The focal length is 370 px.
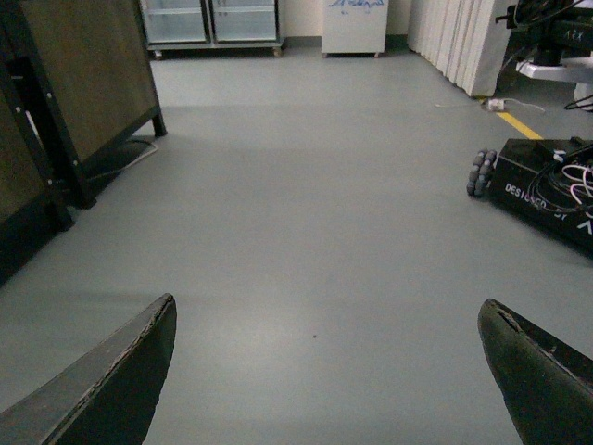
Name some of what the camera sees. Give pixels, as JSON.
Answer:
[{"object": "dark wooden cabinet", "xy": [84, 75]}]

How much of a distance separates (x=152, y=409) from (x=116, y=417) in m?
0.015

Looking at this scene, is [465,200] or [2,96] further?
[465,200]

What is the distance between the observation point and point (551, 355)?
75 millimetres

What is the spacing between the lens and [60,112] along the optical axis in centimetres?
108.9

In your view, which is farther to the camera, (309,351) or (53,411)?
(309,351)

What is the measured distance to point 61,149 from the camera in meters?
1.103

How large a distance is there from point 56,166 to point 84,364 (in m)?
1.285

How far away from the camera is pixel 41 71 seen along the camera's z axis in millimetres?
1009

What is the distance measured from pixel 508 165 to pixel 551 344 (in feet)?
3.808

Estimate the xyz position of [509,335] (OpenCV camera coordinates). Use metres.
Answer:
(0.050, 0.025, 0.086)

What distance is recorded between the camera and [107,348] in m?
0.076

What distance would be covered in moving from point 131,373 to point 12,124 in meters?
1.138

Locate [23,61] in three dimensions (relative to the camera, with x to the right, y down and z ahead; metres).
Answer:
(-0.726, -0.439, 0.971)

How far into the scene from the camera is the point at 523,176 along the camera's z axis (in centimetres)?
103.6

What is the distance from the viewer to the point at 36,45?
100.0 centimetres

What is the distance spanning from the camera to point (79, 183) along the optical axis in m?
1.169

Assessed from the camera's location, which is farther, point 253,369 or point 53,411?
point 253,369
